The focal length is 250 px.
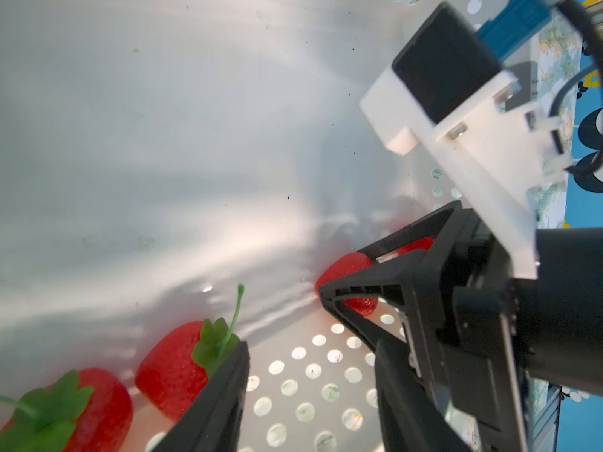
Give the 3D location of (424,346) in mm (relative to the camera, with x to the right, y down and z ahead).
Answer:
(49, 45, 103)

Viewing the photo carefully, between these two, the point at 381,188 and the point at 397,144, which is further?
the point at 381,188

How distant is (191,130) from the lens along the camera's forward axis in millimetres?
127

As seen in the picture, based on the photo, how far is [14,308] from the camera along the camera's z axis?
0.10 meters

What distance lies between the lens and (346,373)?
0.15 meters

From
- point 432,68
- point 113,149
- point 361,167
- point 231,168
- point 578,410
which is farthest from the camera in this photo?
point 578,410

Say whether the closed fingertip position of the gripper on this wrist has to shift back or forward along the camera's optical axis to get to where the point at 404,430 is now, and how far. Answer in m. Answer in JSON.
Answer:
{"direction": "back", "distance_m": 0.025}

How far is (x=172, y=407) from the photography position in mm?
117

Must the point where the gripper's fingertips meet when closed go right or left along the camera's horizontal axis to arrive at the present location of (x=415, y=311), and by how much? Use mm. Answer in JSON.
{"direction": "right", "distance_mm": 44}

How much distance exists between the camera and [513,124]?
0.09m

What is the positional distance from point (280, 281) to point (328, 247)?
0.140 feet

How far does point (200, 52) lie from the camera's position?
12.4cm

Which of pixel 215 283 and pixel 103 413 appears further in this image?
pixel 215 283

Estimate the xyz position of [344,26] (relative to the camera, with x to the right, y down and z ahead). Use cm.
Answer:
(2.9, -12.7, 16.6)

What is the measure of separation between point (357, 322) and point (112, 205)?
13.9 cm

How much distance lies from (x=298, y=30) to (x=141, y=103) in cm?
9.9

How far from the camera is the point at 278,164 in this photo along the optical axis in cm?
15.5

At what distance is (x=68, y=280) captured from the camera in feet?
0.37

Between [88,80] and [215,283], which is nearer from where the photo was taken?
[88,80]

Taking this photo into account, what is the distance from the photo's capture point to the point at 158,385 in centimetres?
11.6

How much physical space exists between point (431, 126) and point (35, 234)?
0.525 feet

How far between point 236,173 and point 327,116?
0.07m

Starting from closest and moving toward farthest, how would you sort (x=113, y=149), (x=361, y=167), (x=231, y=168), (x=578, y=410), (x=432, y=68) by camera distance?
(x=432, y=68) < (x=113, y=149) < (x=231, y=168) < (x=361, y=167) < (x=578, y=410)

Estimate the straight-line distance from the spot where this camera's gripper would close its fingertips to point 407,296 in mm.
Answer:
46

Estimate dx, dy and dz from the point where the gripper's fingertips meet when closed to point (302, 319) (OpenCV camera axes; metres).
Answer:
(0.000, 0.016, 0.085)

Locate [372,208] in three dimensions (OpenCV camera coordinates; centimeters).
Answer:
(5.8, -1.4, 20.4)

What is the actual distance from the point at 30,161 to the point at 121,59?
5.3 cm
